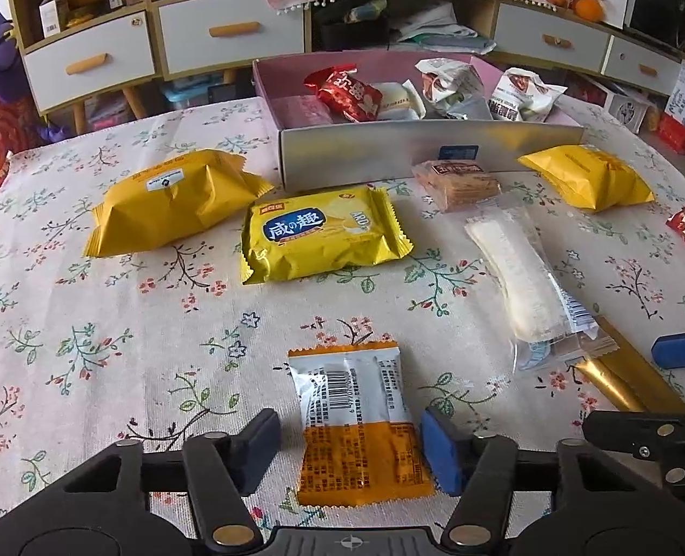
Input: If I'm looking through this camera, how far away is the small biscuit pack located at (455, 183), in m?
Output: 0.24
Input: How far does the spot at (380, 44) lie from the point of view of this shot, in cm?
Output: 96
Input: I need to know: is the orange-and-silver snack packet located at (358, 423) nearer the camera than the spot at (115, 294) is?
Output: Yes.
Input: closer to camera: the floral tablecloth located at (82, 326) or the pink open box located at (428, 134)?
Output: floral tablecloth
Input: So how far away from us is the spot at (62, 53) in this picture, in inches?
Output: 29
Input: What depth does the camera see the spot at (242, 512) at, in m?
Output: 0.06
